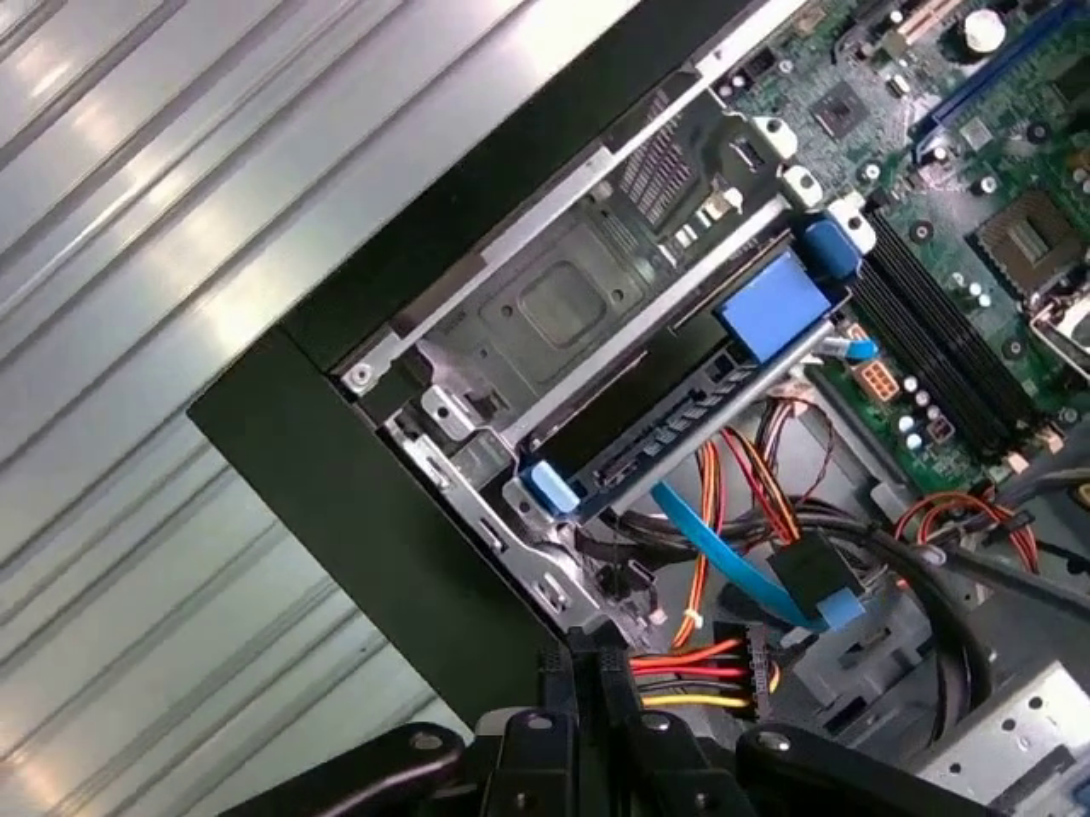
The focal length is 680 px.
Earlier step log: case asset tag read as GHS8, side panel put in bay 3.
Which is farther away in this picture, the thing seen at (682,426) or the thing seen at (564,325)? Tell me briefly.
It would be the thing seen at (564,325).

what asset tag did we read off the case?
GHS8

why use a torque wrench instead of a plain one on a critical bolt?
It lets you tighten the bolt to a set torque so it's neither too loose nor overtightened.

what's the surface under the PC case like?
ridged metal with parallel grooves

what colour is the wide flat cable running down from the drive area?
The flat cable is bright blue.

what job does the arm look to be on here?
taking apart a desktop computer

